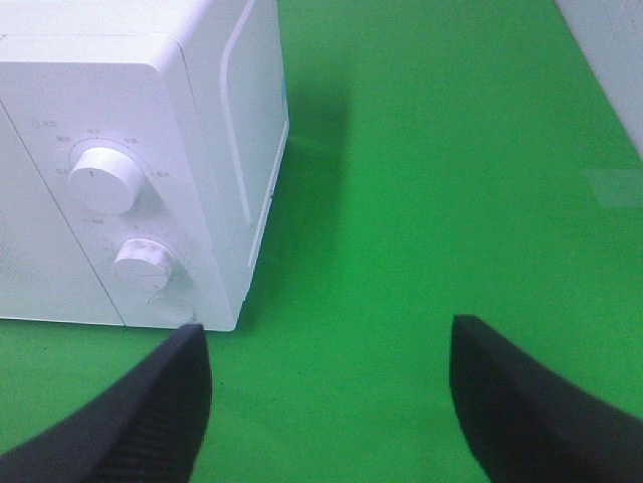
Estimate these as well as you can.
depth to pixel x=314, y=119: 25 inches.
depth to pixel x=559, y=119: 25 inches.
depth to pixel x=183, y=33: 11 inches.
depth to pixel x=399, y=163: 23 inches.
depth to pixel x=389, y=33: 32 inches.
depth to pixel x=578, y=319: 17 inches.
